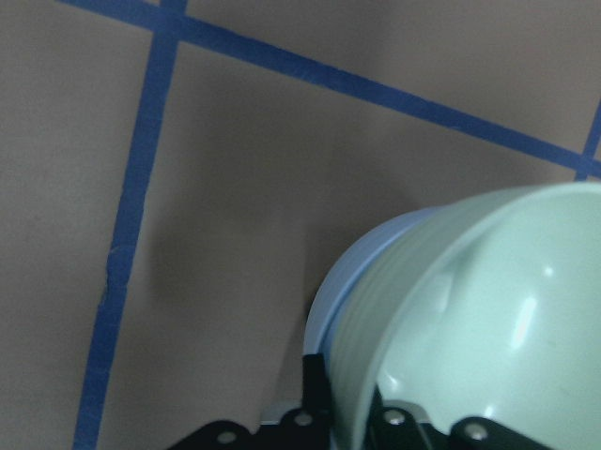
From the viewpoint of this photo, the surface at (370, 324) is 13.4 cm away.
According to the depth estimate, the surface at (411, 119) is 21.4 cm from the camera.
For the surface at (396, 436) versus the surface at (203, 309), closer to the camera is the surface at (396, 436).
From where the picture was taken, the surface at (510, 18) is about 22.0 cm away.
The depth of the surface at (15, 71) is 15.9 cm.
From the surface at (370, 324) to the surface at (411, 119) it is 12.0 cm.
